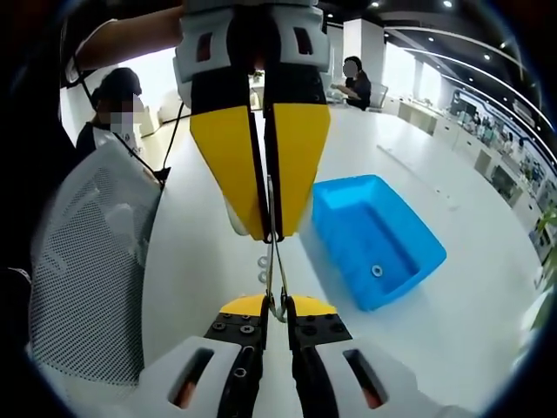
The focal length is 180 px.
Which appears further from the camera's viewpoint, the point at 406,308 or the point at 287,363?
the point at 406,308

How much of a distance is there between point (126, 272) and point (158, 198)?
6.74 inches

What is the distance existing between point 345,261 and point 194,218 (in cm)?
22.2

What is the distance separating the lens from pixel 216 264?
209 mm

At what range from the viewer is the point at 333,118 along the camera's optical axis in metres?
0.66

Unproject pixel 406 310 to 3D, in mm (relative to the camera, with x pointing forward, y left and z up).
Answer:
(155, -147, -114)

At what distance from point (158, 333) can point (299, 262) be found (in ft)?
0.62

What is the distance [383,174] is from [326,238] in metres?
0.25

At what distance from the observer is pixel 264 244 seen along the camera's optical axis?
0.23 m

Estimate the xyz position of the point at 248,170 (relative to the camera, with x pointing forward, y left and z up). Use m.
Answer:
(0.058, 0.010, 0.014)

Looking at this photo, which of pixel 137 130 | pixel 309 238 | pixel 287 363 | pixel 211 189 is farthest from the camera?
pixel 137 130

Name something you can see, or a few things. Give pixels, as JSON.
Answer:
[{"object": "blue plastic container", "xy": [344, 222]}]

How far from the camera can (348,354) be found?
52 mm

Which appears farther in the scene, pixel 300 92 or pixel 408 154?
pixel 408 154

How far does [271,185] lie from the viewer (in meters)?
0.06

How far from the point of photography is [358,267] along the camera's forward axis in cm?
16.1

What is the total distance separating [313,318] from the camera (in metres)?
0.08

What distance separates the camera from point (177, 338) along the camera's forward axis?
0.452 feet
